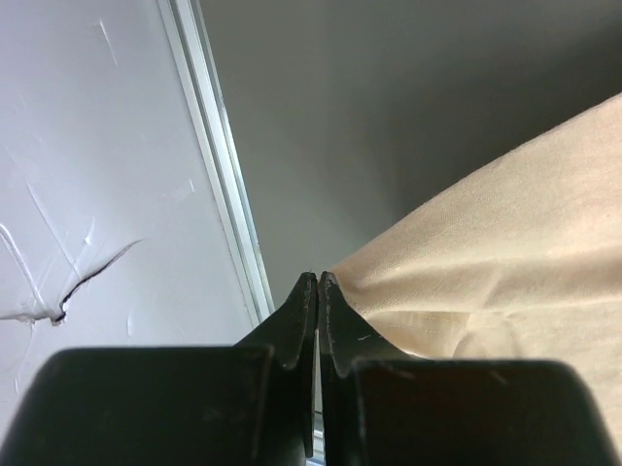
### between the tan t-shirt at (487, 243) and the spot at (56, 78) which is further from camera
the spot at (56, 78)

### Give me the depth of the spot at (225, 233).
36.2 cm

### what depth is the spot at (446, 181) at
20.6 cm

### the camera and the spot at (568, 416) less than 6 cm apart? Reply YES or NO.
YES

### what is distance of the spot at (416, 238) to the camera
15.5 cm

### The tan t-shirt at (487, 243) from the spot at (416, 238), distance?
3.5 cm

